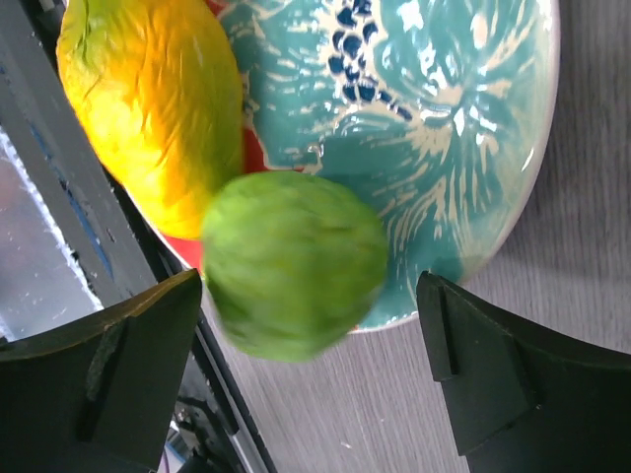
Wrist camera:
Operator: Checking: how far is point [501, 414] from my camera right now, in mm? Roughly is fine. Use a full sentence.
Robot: The estimated depth of point [501, 414] from the camera is 87 mm.
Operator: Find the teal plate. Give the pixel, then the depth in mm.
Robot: [443, 119], 130 mm
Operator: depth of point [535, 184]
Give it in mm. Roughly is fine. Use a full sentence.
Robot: Looking through the camera, point [535, 184] is about 141 mm away.
